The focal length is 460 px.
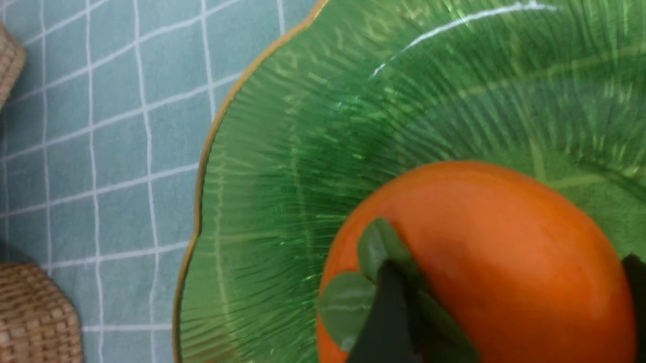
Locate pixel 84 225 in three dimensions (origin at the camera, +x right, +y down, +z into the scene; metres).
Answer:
(-0.152, 0.022, 0.281)

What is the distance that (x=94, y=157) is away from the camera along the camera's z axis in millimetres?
282

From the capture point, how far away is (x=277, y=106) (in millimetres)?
174

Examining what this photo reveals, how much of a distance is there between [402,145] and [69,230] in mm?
223

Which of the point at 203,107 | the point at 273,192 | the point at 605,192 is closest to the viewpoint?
the point at 605,192

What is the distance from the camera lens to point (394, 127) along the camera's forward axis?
18.4 centimetres

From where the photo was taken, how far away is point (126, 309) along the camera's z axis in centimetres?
25.6

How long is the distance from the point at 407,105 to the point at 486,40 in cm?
3.6

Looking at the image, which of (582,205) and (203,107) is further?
(203,107)

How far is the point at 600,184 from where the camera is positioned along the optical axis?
5.98 inches

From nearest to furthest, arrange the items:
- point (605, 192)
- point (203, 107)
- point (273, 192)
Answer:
1. point (605, 192)
2. point (273, 192)
3. point (203, 107)

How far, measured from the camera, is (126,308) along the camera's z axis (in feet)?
0.840

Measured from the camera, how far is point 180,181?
0.244 m

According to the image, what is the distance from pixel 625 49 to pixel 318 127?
108 mm

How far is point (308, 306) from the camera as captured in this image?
0.198 metres

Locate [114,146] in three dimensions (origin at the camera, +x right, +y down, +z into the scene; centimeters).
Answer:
(-12.9, -2.6, 27.3)

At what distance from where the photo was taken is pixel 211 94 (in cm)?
23.8

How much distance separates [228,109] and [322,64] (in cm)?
3.9

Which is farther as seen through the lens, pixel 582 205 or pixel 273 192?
pixel 273 192

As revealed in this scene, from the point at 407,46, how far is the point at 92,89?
216mm

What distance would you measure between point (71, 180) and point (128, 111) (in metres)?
0.064

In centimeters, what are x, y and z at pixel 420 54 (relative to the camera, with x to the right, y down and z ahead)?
(3.2, -4.9, 16.6)
